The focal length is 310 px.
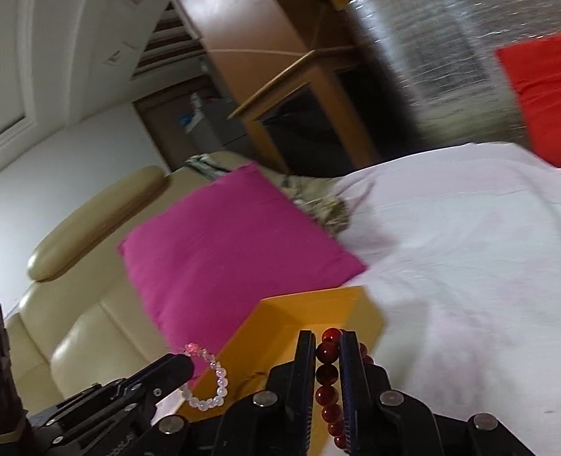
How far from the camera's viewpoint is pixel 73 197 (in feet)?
11.145

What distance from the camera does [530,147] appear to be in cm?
54.7

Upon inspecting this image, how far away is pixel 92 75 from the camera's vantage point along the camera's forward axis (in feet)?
9.184

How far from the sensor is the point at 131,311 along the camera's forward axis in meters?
0.591

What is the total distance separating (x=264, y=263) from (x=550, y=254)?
0.438m

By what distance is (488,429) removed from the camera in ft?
0.167

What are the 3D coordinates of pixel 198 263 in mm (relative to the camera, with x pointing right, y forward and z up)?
(-146, 523, -59)

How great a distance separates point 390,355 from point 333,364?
0.219 m

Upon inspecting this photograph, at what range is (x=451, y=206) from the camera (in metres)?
0.474

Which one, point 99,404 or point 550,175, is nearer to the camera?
point 99,404

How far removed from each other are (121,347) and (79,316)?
19.0 centimetres

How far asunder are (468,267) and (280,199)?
1.284 feet

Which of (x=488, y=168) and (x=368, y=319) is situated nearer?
(x=368, y=319)

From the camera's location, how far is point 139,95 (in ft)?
13.569

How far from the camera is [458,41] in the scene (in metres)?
0.667

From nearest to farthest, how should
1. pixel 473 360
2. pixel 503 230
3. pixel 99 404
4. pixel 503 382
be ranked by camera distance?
1. pixel 99 404
2. pixel 503 382
3. pixel 473 360
4. pixel 503 230

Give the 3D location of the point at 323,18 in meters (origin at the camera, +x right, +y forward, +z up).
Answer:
(0.118, 0.879, 0.739)

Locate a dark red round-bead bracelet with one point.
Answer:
(326, 386)
